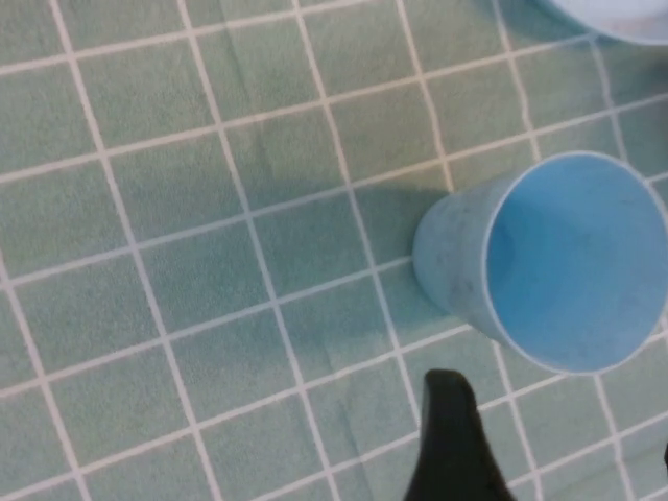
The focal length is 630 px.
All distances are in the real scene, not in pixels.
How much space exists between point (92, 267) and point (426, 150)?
18.7cm

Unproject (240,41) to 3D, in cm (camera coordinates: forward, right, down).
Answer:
(33.6, -5.1, -11.3)

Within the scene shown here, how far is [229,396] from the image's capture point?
33.2 cm

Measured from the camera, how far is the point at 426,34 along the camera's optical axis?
0.354 m

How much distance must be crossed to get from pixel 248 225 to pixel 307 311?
5.5 centimetres

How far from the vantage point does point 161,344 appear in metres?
0.324

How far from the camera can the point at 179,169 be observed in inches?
12.89

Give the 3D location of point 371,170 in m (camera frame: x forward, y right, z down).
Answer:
(0.348, 0.019, -0.047)

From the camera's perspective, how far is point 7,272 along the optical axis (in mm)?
306

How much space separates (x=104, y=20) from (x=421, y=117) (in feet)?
0.562

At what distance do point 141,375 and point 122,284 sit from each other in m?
0.047

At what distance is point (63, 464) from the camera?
31.5 centimetres

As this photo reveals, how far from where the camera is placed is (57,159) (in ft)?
1.027

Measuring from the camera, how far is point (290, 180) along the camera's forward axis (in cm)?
33.8
